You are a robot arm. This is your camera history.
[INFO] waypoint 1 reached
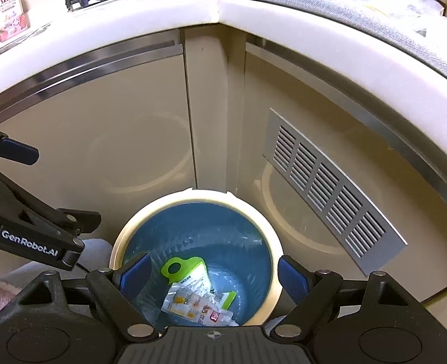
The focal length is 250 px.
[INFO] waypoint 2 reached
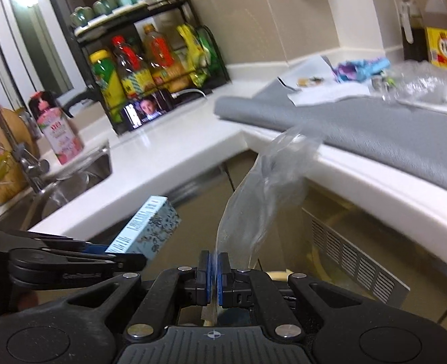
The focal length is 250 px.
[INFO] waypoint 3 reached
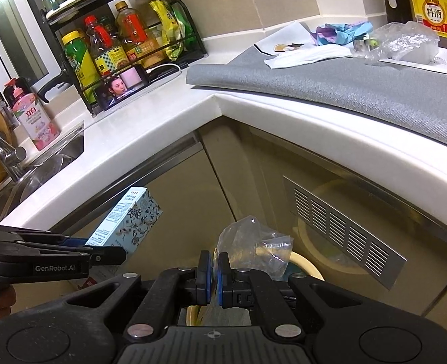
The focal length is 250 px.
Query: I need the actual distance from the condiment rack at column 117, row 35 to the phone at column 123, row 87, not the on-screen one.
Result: I get 180 millimeters.
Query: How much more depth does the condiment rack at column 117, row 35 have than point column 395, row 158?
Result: My estimate is 476 millimeters.
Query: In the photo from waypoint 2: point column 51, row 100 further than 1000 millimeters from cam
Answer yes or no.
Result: no
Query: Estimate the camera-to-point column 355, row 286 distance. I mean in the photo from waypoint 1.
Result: Roughly 79 millimeters from the viewpoint.
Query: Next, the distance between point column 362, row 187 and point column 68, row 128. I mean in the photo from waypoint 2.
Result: It comes to 849 millimeters.
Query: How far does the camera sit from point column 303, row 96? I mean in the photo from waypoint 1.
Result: Looks like 243 millimeters.
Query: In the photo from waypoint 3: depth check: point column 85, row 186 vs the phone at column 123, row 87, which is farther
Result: The phone at column 123, row 87 sits farther back.
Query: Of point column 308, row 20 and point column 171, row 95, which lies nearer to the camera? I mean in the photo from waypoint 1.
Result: point column 308, row 20
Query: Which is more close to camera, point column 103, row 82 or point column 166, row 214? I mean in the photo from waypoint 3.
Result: point column 166, row 214
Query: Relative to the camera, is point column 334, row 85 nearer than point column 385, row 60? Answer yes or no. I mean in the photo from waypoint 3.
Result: yes
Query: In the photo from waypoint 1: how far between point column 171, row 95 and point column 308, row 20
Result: Just about 211 millimeters.
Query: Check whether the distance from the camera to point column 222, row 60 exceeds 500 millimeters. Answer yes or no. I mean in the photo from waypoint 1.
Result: no
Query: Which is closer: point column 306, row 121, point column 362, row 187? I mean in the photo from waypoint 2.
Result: Point column 362, row 187 is nearer the lens.
